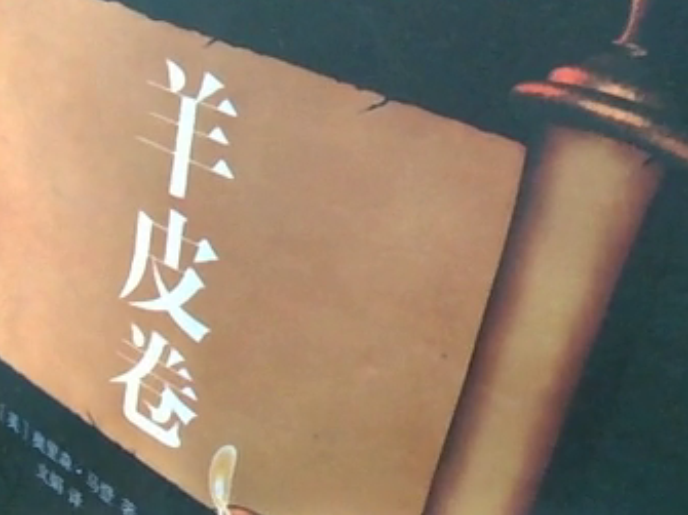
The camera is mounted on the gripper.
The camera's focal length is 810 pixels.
Q1. Which is nearer to us in this shot, pixel <263, 460> or pixel <456, 44>?
A1. pixel <456, 44>

Q2. How much extra distance from the camera does pixel <210, 294> have compared with pixel <448, 37>, in centimeters? Just the number.
A2. 2.5

Q3. Now find how far pixel <253, 29> is from pixel <448, 37>. Use centimeters. Just the number.
A3. 2.4

Q4. distance from camera to pixel <284, 130>, in centimeters? Just the number.
A4. 8.8

Q5. what is distance of pixel <171, 206> to the camera
Use centimeters. Just the number.
A5. 10.1

